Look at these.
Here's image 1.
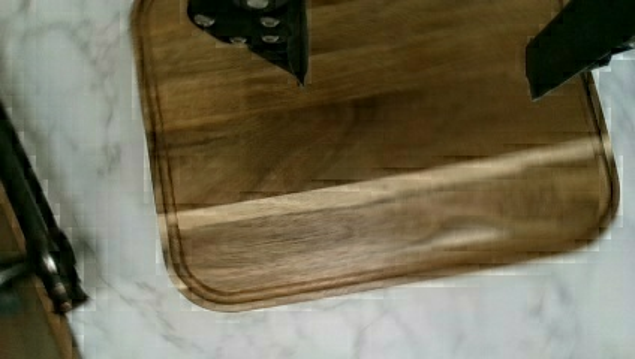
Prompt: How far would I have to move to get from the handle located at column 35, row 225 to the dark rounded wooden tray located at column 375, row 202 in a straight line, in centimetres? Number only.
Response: 25.3

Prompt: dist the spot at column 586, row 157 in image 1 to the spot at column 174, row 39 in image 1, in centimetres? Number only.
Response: 37.7

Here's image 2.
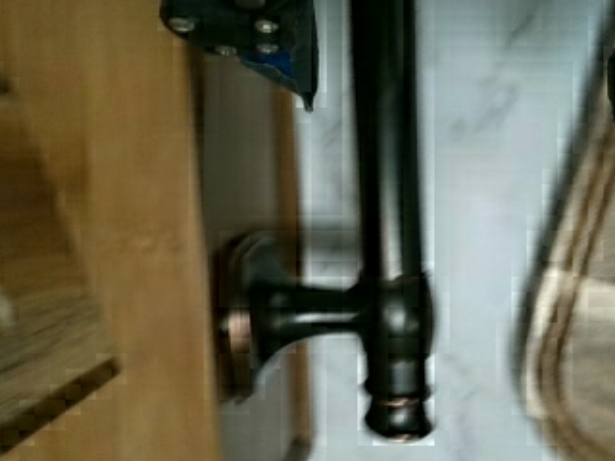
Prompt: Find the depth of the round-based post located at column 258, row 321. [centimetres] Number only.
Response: 18.3

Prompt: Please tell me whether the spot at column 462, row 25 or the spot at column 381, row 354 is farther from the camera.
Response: spot at column 462, row 25

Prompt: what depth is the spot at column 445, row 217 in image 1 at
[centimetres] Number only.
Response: 39.4

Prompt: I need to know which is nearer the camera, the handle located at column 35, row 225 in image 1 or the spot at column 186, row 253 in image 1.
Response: handle located at column 35, row 225 in image 1

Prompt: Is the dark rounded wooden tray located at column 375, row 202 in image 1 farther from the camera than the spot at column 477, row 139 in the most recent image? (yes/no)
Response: Yes

